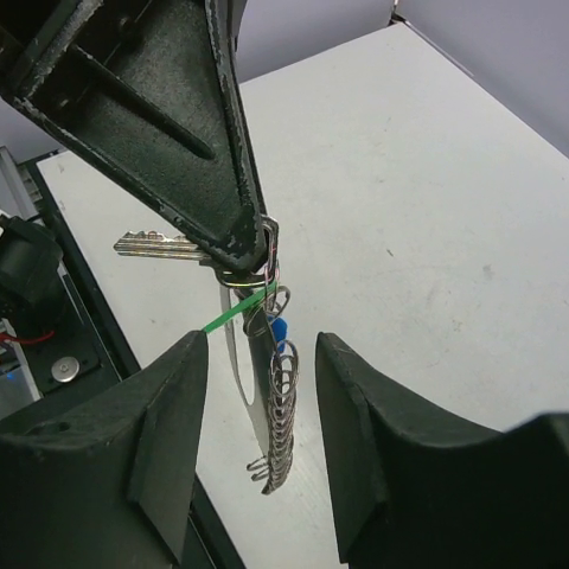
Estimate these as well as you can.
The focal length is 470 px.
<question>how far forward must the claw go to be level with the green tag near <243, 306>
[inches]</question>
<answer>0.4in</answer>
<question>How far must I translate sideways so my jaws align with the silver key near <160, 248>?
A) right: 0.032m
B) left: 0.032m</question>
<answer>B) left: 0.032m</answer>
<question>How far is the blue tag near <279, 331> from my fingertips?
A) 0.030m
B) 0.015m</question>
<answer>B) 0.015m</answer>
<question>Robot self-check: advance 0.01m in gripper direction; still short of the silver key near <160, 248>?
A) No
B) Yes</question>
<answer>B) Yes</answer>
